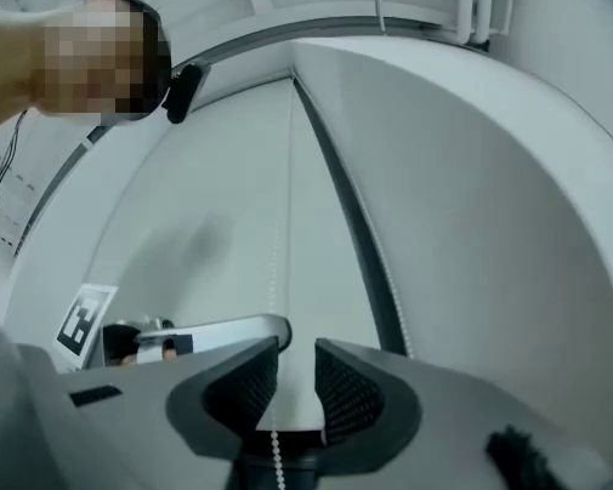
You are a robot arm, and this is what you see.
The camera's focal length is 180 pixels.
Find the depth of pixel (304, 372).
18.7 centimetres
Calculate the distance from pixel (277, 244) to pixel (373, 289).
15.5 centimetres
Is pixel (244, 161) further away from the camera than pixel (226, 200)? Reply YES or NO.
YES
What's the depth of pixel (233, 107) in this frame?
69.4 centimetres
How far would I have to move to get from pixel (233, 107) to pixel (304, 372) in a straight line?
99.4 centimetres
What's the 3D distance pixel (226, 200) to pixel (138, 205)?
34.6 centimetres
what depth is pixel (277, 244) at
27.9 centimetres
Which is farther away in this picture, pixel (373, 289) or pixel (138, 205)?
pixel (138, 205)
